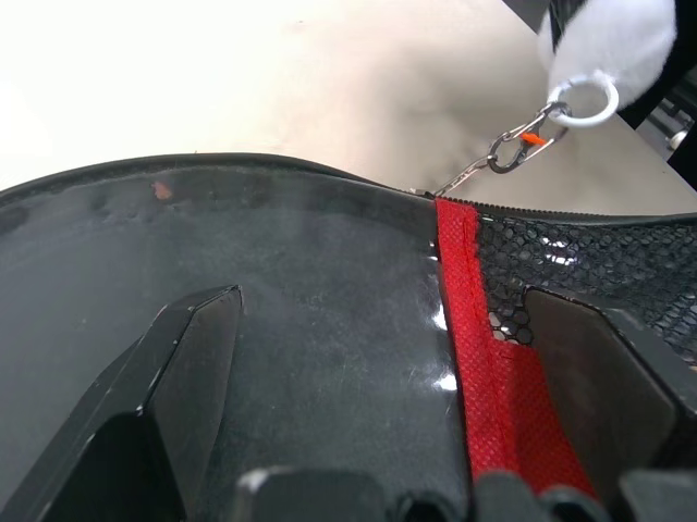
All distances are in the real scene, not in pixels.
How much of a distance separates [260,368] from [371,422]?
0.029 meters

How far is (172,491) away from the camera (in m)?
0.064

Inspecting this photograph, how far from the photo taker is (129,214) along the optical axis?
12.5 cm

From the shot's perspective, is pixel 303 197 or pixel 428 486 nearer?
pixel 428 486

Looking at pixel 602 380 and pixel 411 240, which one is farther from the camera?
pixel 411 240

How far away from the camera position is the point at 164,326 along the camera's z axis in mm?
72

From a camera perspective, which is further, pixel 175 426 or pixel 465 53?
pixel 465 53

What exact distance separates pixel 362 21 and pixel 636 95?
0.189 metres

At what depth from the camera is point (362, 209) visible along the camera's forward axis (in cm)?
12.8

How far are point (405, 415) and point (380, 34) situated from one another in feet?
0.787

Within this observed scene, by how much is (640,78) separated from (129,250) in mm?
161

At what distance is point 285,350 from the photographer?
0.345 feet

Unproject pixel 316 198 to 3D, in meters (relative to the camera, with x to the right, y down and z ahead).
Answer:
(-0.010, -0.020, 0.129)

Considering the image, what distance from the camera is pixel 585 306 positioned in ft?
0.262

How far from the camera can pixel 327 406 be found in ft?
0.318

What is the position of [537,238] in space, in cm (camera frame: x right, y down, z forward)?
(5.3, -0.7, 12.0)

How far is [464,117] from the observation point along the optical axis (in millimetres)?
204

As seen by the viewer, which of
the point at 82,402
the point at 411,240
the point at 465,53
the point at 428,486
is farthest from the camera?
the point at 465,53

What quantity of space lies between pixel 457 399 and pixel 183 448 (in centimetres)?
5.9

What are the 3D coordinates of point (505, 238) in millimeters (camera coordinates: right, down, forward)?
(44, -7, 119)

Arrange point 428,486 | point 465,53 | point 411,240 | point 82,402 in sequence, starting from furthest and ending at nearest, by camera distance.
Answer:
1. point 465,53
2. point 411,240
3. point 428,486
4. point 82,402

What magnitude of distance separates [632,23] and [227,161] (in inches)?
4.99

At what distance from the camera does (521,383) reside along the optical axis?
3.90 inches
